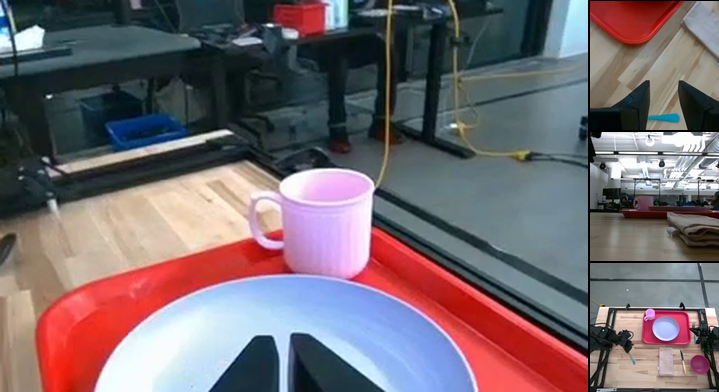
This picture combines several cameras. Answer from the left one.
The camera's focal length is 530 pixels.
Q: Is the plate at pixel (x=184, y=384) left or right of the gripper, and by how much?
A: Should be 4.3 cm left.
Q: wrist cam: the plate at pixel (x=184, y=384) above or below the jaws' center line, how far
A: Target offset 17.0 cm down.
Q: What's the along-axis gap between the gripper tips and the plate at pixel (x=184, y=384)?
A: 24.5 cm ahead.
